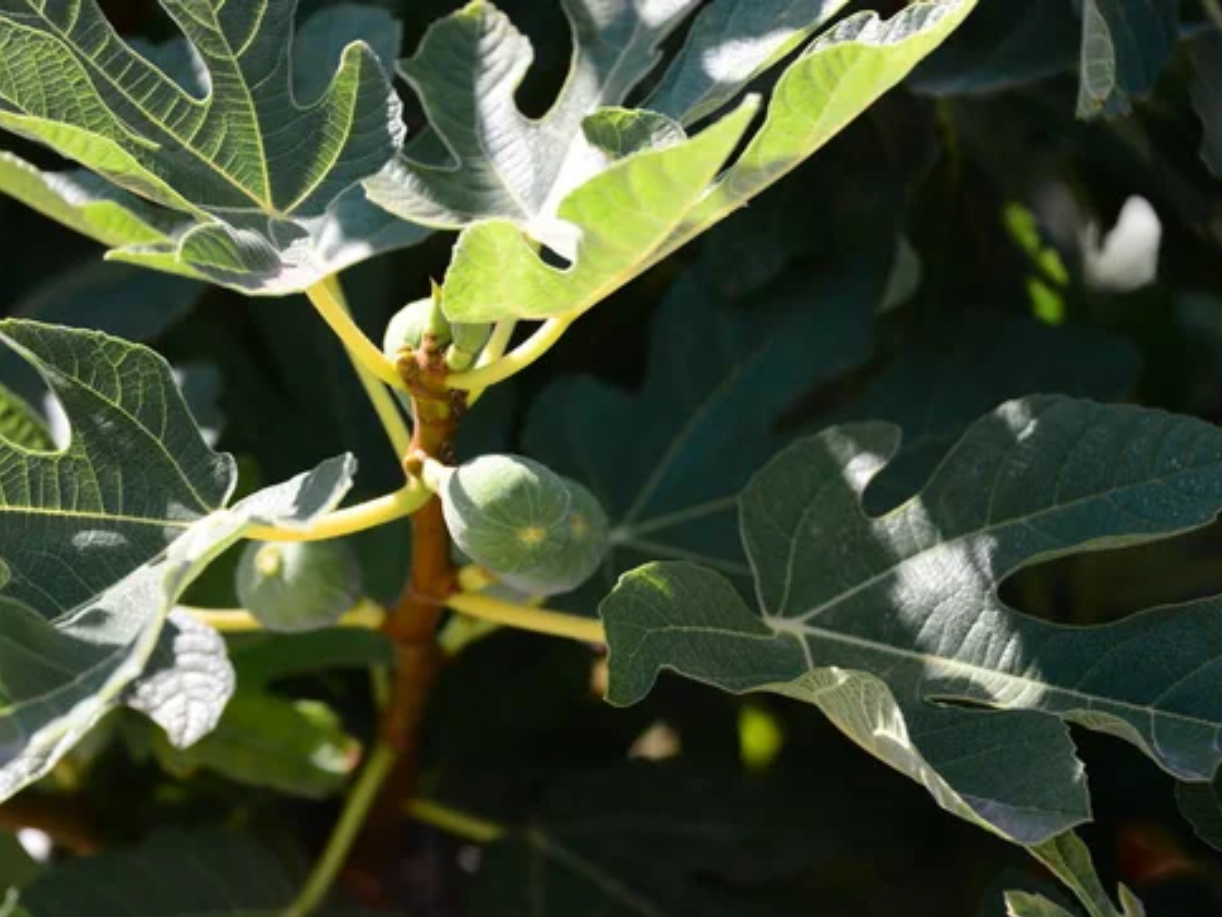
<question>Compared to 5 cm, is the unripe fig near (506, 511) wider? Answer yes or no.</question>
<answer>no</answer>
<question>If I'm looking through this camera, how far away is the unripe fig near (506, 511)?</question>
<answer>approx. 67.8 cm</answer>
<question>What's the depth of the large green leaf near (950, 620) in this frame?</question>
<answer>approx. 74.2 cm</answer>
